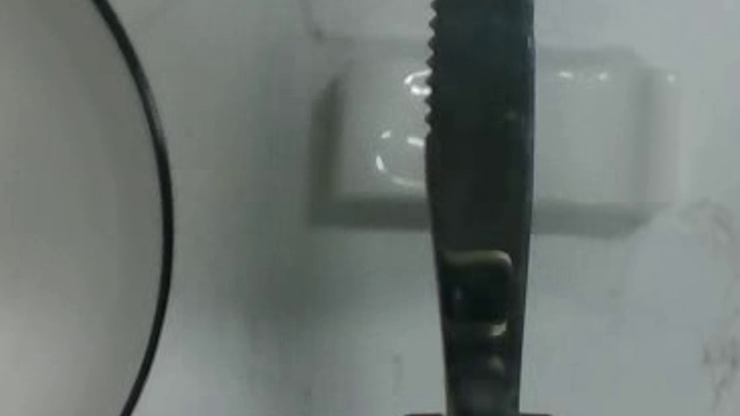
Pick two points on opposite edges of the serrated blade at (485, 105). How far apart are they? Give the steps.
Physical size: about 1.4 cm
Opposite edges: (429, 105), (532, 105)
Size in the image = 532 - 429 = 103 px
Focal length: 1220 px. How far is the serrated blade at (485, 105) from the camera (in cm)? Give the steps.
Distance from the camera = focal length * physical size / size in the image = 1220 * 1.4 / 103 = 16.6 cm
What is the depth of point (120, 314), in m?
0.266
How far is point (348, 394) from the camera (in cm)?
26.8
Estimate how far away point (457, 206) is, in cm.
17.3
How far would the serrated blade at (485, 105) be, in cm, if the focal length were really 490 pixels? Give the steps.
Distance from the camera = focal length * physical size / size in the image = 490 * 1.4 / 103 = 6.7 cm
